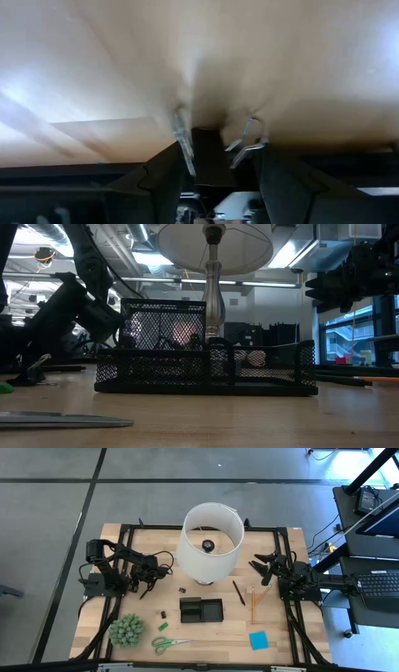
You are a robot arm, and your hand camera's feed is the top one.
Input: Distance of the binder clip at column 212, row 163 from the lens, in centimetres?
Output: ~8 centimetres
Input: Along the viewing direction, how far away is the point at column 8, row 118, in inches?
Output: ~3 inches
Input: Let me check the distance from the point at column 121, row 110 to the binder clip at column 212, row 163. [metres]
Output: ~0.04 metres
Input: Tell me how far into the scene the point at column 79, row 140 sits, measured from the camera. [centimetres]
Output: ~10 centimetres
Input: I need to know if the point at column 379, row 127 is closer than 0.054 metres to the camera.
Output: No
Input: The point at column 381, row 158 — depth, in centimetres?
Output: ~11 centimetres
